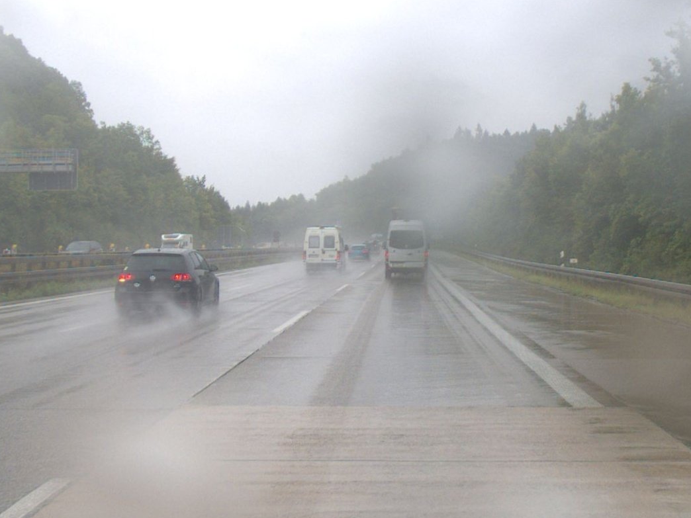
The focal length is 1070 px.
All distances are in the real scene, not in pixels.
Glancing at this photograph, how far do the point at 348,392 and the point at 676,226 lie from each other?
3197cm

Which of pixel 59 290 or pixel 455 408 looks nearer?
pixel 455 408

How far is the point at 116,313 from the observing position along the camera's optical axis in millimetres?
21233

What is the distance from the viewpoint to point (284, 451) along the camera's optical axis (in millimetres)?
7955

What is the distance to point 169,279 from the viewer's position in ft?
70.4

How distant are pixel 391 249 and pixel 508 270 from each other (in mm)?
10840

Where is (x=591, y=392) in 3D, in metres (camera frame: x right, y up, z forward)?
(2.55, -1.32, 10.98)

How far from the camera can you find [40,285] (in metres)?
32.2

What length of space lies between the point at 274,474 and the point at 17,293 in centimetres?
2484

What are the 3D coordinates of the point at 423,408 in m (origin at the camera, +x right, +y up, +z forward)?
(0.72, -1.31, 9.83)

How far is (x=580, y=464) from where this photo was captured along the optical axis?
7.44 m

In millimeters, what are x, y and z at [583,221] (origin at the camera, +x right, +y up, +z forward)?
(13145, 1960, 58307)

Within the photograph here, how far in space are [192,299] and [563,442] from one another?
47.0 feet

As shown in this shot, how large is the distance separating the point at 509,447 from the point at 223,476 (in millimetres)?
2181

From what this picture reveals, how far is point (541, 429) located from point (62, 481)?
3783mm

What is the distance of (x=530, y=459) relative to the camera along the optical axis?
754 centimetres

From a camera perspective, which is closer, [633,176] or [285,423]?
[285,423]

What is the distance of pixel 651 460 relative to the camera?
7.45m

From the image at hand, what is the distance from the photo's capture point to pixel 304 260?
182 feet

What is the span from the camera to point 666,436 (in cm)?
834

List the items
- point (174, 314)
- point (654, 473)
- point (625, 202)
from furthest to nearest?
1. point (625, 202)
2. point (174, 314)
3. point (654, 473)

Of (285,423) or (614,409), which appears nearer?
(285,423)

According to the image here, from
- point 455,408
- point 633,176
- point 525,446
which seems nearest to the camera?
point 525,446
